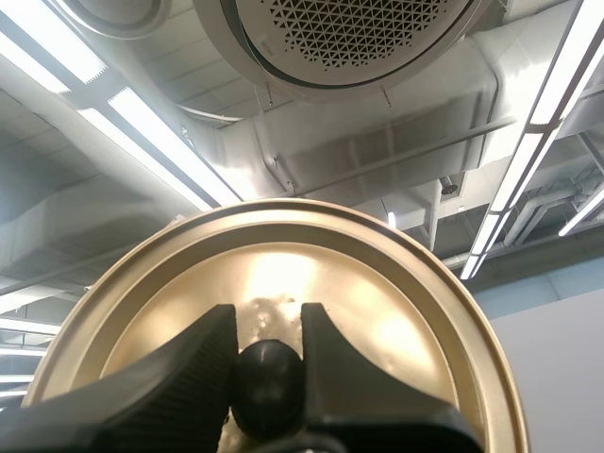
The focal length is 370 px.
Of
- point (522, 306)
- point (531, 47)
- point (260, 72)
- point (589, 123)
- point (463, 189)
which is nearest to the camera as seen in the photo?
point (260, 72)

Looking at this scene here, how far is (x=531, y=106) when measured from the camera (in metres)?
1.87

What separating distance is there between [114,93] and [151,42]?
1063 millimetres

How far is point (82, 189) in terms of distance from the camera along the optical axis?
7.851 ft

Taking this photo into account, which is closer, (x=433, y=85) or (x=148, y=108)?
(x=148, y=108)

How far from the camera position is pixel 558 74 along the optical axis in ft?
5.16

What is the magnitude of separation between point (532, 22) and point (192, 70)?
1977mm

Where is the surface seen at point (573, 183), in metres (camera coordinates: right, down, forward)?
(2.970, -0.469, 4.078)

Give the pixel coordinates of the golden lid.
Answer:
[377,311]

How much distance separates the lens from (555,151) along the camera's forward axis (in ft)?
11.88

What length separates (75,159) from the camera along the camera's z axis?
260.1cm

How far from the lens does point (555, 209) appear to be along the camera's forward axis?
4434 millimetres

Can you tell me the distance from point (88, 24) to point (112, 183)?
1455 mm

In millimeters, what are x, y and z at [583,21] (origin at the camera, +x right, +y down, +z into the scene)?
(993, -738, 1317)

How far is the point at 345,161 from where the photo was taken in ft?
7.04

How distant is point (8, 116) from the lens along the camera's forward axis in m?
2.22

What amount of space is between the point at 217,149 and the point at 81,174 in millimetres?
1289

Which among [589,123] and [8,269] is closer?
[589,123]
